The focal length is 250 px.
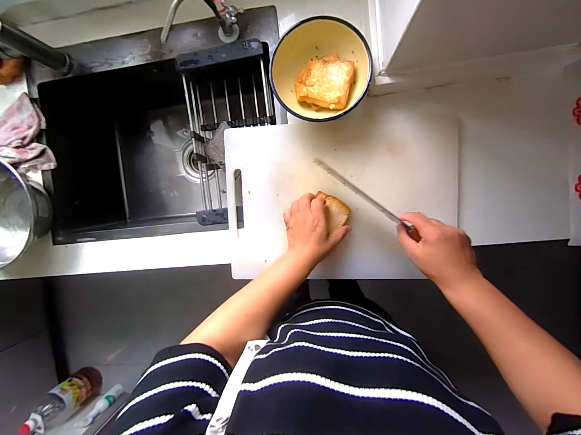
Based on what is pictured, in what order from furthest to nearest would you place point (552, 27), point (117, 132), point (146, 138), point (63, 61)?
point (146, 138) → point (117, 132) → point (63, 61) → point (552, 27)

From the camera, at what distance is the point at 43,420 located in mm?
1275

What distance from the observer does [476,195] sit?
47.8cm

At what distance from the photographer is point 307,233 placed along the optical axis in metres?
0.433

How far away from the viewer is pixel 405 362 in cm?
24.9

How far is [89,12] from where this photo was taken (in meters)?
0.528

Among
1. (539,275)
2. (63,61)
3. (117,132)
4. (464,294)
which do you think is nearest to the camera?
(464,294)

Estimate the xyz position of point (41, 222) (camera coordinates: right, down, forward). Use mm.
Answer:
(-525, 10, 532)

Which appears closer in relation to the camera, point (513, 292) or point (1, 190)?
point (1, 190)

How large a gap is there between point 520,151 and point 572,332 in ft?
3.575

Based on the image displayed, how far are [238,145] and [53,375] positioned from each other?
1.949 m

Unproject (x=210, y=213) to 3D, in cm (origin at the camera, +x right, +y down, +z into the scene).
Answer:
(-16.9, -1.0, 53.6)

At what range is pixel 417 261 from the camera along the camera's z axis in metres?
0.367

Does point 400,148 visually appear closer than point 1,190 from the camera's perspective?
Yes

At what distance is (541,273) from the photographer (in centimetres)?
103.6

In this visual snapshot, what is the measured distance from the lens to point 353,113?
1.579 ft

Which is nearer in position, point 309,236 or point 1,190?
point 309,236

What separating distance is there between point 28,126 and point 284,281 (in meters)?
0.648

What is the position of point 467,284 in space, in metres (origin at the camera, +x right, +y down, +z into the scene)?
(0.236, 0.090, 0.337)

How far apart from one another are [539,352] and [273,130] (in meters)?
0.498

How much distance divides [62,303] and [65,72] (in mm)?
1427

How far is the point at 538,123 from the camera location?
45.6 centimetres

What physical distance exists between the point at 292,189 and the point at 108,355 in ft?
6.296
